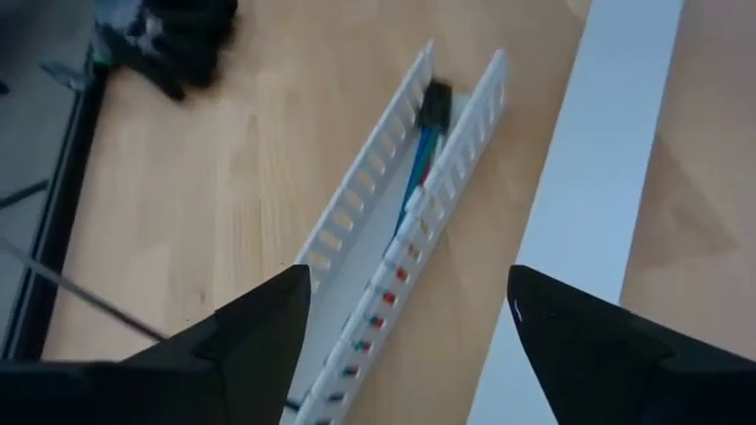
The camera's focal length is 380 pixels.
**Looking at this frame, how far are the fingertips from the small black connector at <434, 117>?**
approximately 18.0cm

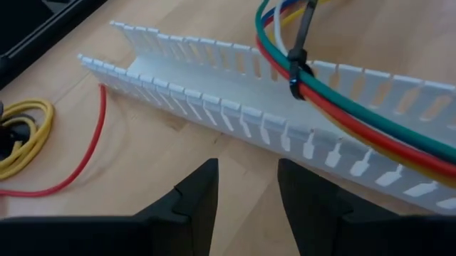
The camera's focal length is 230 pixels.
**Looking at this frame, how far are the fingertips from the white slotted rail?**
approximately 13.1cm

